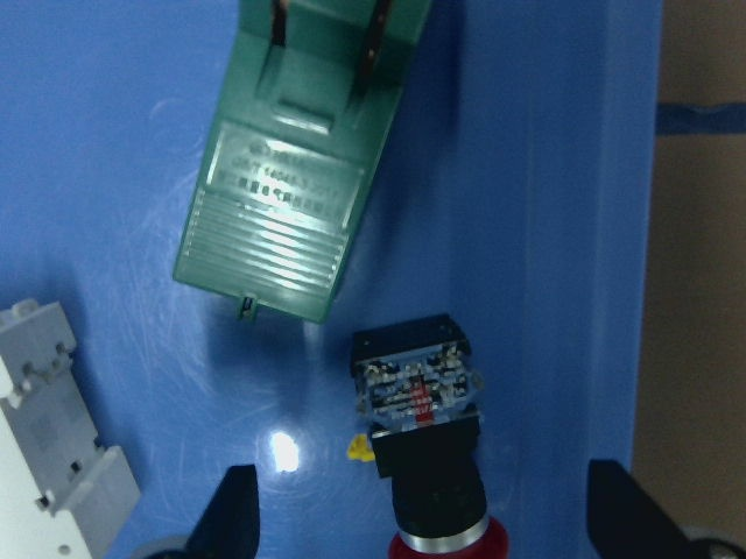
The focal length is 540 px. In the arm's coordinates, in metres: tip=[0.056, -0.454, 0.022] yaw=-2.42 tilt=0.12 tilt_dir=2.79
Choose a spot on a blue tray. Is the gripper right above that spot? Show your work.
Blue tray: at (548, 232)
Going straight down, the gripper lands at: (417, 474)
Gap right in the image ≈ 0.044 m
Gap up in the image ≈ 0.069 m
Image right, in the arm's axes = (cos(yaw), sin(yaw)) = (cos(-2.42), sin(-2.42)) = (-0.751, -0.661)
Image up, in the arm's axes = (-sin(yaw), cos(yaw)) = (0.661, -0.751)
Move = gap right × image right + gap up × image up = 0.044 × (-0.751, -0.661) + 0.069 × (0.661, -0.751) = (0.013, -0.081) m
New position = tip + move = (0.056, -0.454) + (0.013, -0.081) = (0.069, -0.535) m
Distance to move = √(0.013² + (-0.081)²) = 0.082 m
Lined up (within 0.02 m)? 0.082 ≥ 0.02, so no
